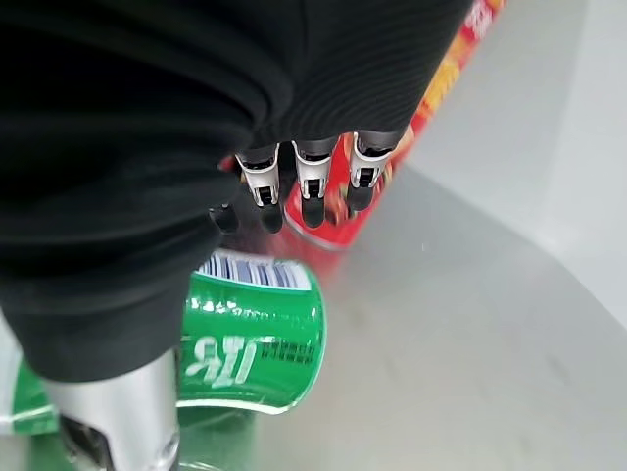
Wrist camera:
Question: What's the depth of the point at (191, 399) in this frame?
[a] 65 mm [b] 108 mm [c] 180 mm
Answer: [b] 108 mm

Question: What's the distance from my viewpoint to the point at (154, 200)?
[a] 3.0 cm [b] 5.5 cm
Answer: [b] 5.5 cm

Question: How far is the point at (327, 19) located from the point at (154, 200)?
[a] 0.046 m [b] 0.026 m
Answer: [a] 0.046 m

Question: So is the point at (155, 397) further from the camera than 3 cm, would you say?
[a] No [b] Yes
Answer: [b] Yes

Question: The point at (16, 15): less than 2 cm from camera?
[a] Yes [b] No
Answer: [b] No

